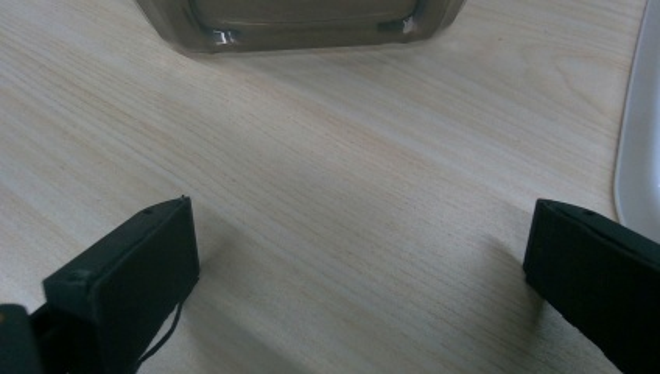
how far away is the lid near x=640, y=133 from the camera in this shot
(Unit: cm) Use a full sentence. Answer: The camera is separated from the lid near x=640, y=133 by 11.8 cm.
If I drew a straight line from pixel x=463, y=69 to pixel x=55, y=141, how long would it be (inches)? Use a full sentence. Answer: The real-world distance between pixel x=463, y=69 and pixel x=55, y=141 is approximately 6.0 in.
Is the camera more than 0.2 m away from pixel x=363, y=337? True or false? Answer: false
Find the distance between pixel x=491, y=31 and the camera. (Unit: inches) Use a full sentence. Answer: Relative to the camera, pixel x=491, y=31 sits at a depth of 5.6 in.
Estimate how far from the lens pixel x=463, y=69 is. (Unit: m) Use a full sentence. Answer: Along the camera's viewing axis, pixel x=463, y=69 is 0.132 m out.
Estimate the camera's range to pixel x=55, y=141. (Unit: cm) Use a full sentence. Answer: Pixel x=55, y=141 lies at roughly 11.8 cm from the camera.
